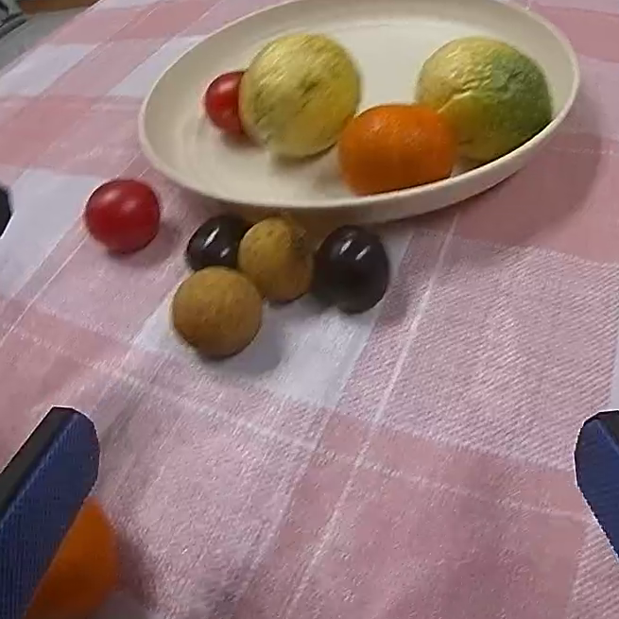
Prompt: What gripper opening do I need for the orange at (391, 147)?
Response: 4.0 centimeters

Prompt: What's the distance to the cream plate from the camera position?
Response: 31.2 centimeters

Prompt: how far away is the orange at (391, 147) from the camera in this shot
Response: 18.3 centimeters

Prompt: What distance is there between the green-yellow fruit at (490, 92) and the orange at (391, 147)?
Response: 4.3 centimeters

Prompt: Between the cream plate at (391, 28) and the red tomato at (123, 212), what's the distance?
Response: 18.9 centimeters

